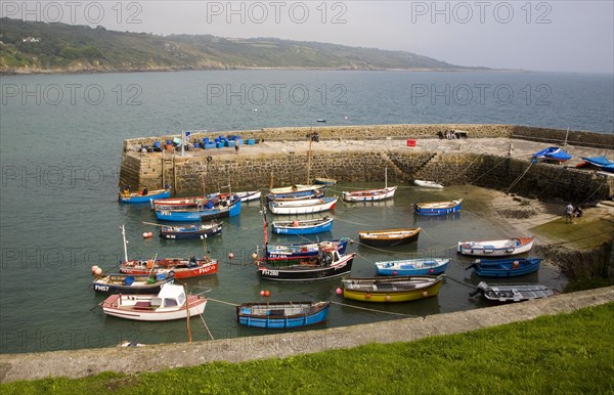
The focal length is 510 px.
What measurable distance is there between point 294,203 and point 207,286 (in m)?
11.3

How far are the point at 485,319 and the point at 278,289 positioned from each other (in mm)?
10492

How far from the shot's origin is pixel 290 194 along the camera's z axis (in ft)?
109

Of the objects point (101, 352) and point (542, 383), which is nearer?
point (542, 383)

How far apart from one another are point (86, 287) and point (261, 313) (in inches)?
316

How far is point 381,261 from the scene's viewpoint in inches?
952

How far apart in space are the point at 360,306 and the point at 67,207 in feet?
70.4

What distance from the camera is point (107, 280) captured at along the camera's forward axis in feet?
67.9

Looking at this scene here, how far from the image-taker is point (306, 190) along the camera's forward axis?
33.8 metres

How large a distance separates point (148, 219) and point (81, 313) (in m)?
11.5

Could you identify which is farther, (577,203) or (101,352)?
(577,203)

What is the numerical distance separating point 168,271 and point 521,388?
15.9 meters

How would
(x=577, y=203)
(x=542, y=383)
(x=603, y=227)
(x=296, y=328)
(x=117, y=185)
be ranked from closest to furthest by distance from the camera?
(x=542, y=383) → (x=296, y=328) → (x=603, y=227) → (x=577, y=203) → (x=117, y=185)

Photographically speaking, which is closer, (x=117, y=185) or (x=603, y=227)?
(x=603, y=227)

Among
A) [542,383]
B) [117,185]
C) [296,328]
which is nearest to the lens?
[542,383]

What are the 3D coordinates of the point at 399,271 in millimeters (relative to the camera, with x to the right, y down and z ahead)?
(3947, 3162, 21922)

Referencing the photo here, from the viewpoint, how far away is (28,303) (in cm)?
1980

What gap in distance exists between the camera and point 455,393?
802cm

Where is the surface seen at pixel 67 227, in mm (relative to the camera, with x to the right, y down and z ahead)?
(-13325, 1676, 28562)

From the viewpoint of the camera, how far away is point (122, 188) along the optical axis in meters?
36.1

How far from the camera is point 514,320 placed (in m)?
12.1

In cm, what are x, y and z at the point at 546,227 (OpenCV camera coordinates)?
(1266, 159, 2714)

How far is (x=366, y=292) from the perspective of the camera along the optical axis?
19.7 metres
